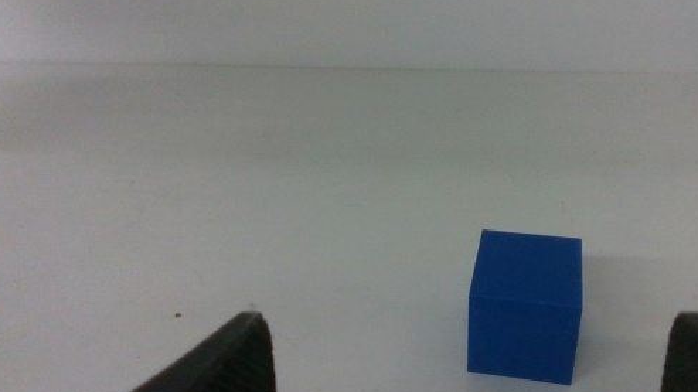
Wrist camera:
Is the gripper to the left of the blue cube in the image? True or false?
true
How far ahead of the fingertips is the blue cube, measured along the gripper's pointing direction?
approx. 0.158 meters
